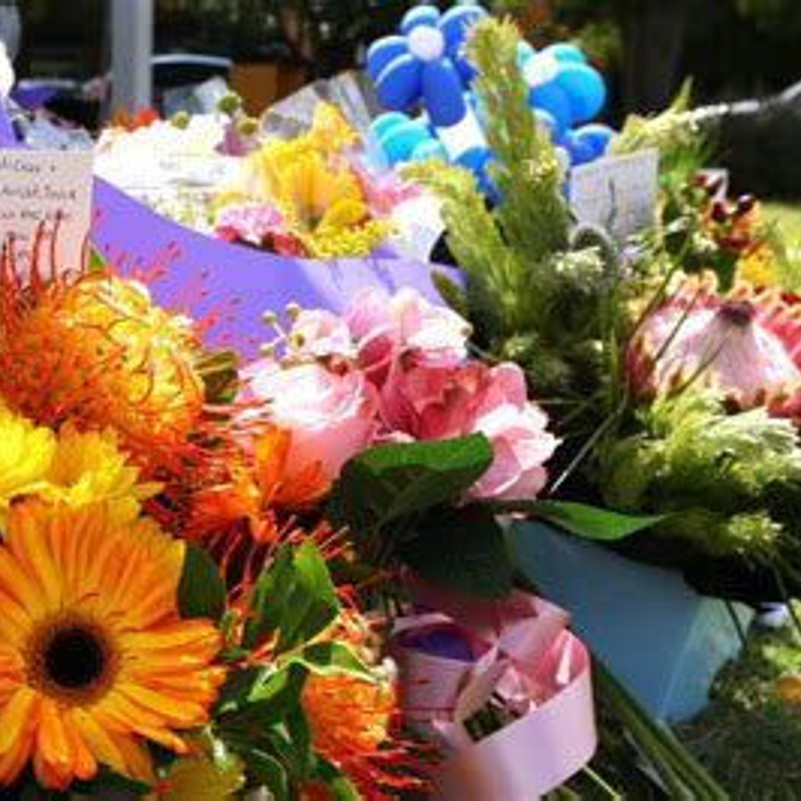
Tell me if the bouquet at (x=269, y=179) is nearer to the camera than 30 inches. nope
how far between the flower center disc at (x=73, y=660) and the purple wrapping at (x=212, y=260)
(in inches) 14.3
how far away is the pink carnation at (x=474, y=414) from the bouquet at (x=269, y=179)
(in inches) 14.7
